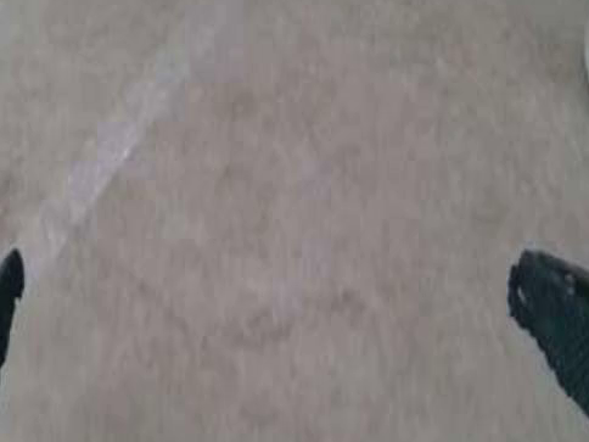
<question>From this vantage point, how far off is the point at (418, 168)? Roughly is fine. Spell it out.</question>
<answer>Fifty-four centimetres.</answer>
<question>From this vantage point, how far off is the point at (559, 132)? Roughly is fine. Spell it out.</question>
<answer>Fifty-five centimetres.</answer>
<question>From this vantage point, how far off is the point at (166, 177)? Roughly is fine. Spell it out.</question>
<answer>Fifty-four centimetres.</answer>
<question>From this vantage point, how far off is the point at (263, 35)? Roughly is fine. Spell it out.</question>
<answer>Sixty-three centimetres.</answer>
